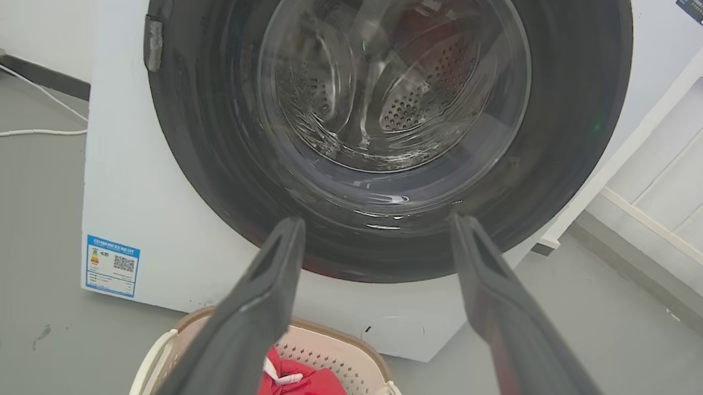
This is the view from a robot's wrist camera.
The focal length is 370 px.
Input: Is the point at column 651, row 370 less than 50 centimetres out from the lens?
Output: no
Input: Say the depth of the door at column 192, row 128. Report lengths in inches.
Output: 16.3 inches
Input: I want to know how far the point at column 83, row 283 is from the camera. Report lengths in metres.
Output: 0.592 metres
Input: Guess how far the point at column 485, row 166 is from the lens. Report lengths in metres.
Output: 0.466 metres
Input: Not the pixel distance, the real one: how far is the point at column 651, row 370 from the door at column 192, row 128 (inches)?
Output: 54.7 inches
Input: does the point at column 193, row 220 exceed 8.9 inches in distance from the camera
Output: yes
